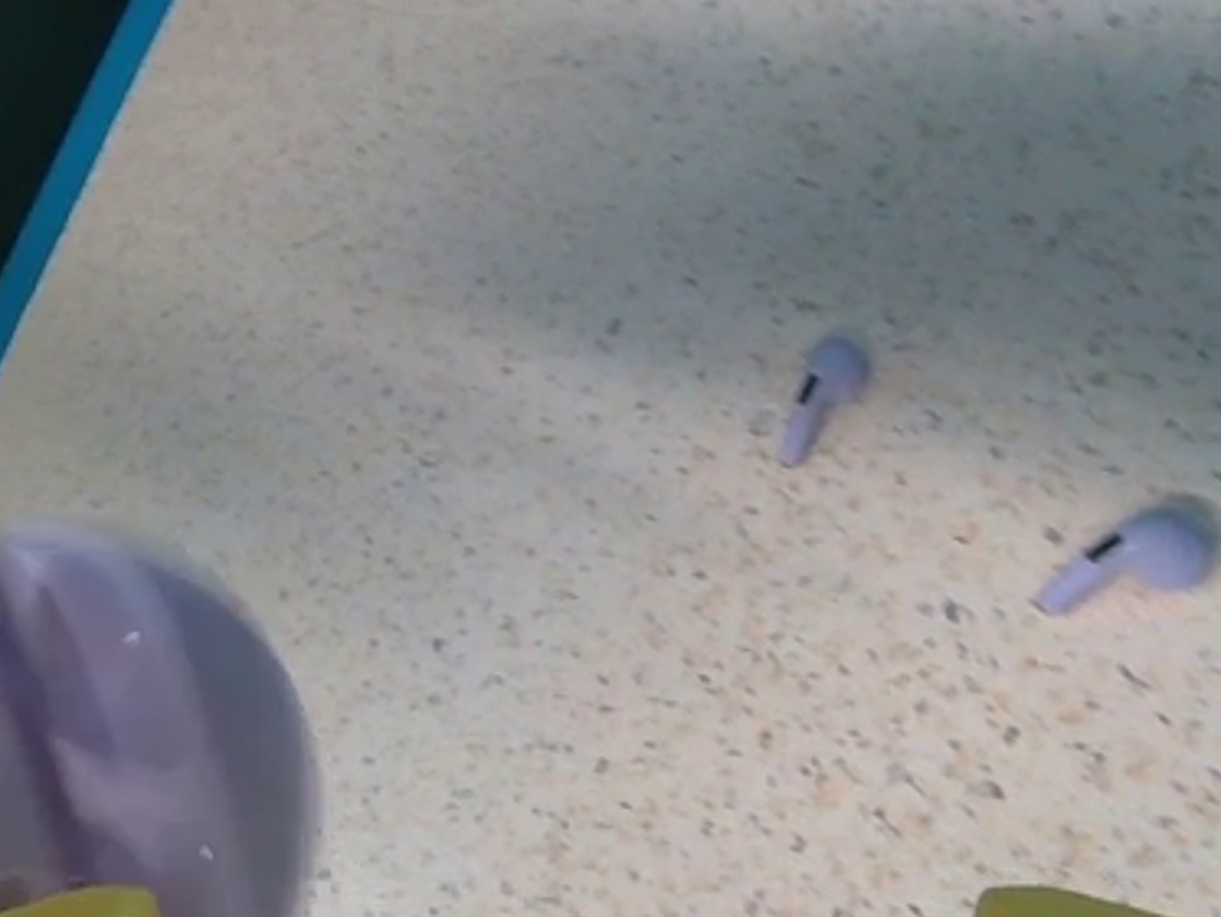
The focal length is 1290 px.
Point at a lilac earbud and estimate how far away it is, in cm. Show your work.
Pixel: (1170, 545)
Opposite edges: (1062, 569), (1219, 536)
Apparent size = √((1219 - 1062)² + (569 - 536)²) = 160 px
Actual size ≈ 2.9 cm
Depth = focal length · actual size / apparent size = 1290 · 2.9 / 160 = 23.4 cm
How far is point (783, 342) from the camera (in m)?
0.329
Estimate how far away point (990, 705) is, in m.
0.263
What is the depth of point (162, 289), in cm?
55.8
